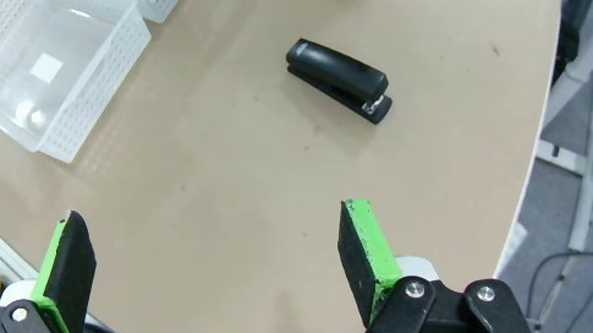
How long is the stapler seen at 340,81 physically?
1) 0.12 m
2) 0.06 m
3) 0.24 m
1) 0.12 m
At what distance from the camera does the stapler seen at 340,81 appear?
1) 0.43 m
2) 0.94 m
1) 0.43 m
